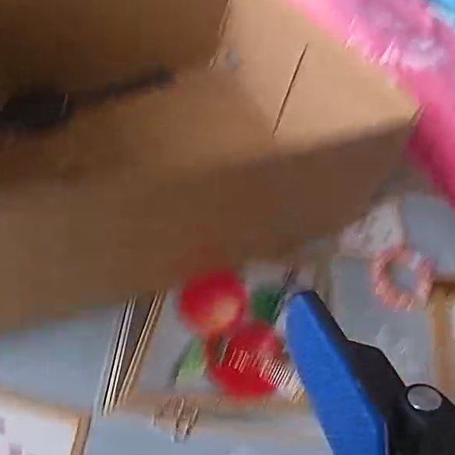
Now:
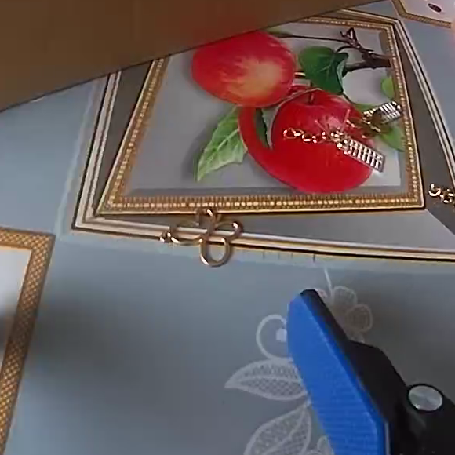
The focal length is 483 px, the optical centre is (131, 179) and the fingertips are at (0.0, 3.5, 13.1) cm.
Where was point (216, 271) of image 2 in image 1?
[181, 441]
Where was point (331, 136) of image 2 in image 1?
[261, 358]
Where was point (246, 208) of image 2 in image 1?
[202, 405]
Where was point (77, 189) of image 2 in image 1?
[105, 386]
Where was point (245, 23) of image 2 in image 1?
[225, 259]
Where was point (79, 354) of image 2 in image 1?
out of view
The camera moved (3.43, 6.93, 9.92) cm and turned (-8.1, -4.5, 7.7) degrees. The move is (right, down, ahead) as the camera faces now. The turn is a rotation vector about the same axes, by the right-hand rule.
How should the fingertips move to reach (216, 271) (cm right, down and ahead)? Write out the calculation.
Same point in image 1: (181, 441)
Lens distortion: too large to triangulate
Depth ≈ 13.0 cm
Right of the camera = (x - centre x) * depth / focal length = (216 - 131) * 13.0 / 483 = 2.3 cm
Down from the camera = (y - centre y) * depth / focal length = (271 - 179) * 13.0 / 483 = 2.5 cm
From the fingertips = (right, down, depth) - fingertips = (2.3, 2.5, 13.0) - (0.0, 3.5, 13.1) = (2.3, -1.0, -0.1) cm
Is that point where the fingertips would close? maybe
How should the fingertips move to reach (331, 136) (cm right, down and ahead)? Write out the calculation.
Same point in image 1: (261, 358)
Lens distortion: too large to triangulate
Depth ≈ 15.7 cm
Right of the camera ≈ 6.9 cm
Down from the camera ≈ -1.5 cm
From the fingertips = (right, down, depth) - fingertips = (6.9, -1.5, 15.7) - (0.0, 3.5, 13.1) = (6.9, -5.0, 2.6) cm
Is that point where the fingertips would close? no
